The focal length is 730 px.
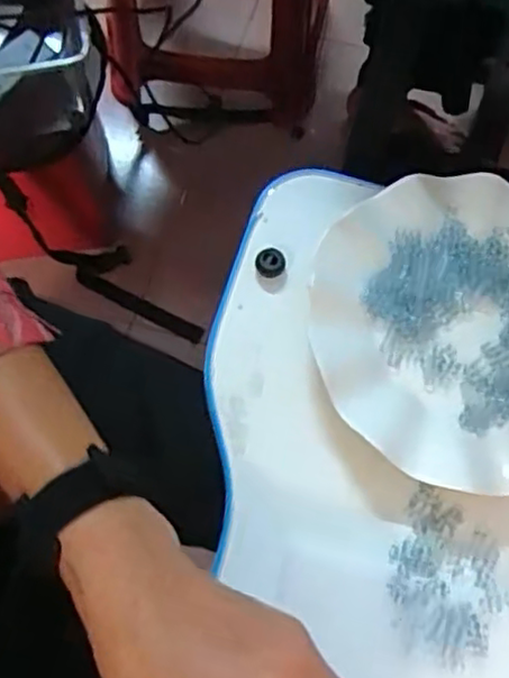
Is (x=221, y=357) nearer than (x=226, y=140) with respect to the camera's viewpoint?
Yes

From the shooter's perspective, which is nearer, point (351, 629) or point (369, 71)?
point (351, 629)

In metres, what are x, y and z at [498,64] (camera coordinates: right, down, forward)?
(0.350, -0.393, 1.006)

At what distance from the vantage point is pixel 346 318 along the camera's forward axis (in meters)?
0.416

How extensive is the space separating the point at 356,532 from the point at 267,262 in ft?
0.519

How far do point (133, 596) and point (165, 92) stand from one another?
38.72 inches

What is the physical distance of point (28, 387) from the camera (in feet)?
1.170

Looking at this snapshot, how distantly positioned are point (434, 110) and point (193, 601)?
1.002 metres

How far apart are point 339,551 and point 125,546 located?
124 mm

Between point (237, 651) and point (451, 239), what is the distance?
258mm

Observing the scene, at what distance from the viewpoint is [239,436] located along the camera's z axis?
0.416 metres

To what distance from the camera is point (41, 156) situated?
856 mm

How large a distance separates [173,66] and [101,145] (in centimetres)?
16.9

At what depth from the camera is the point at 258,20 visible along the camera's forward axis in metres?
1.346

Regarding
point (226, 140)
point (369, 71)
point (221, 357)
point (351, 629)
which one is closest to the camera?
point (351, 629)

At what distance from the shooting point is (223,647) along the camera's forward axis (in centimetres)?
30.0

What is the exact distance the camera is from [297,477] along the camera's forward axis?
0.408 meters

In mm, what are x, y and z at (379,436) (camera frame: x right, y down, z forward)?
(66, 51, 393)

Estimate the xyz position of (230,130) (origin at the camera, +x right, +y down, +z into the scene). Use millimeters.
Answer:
(-41, -364, 1247)

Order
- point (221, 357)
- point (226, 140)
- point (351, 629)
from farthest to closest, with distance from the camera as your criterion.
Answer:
point (226, 140) > point (221, 357) > point (351, 629)

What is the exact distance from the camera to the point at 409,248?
43.1cm

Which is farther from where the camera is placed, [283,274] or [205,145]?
[205,145]

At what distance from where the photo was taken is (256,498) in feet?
1.346
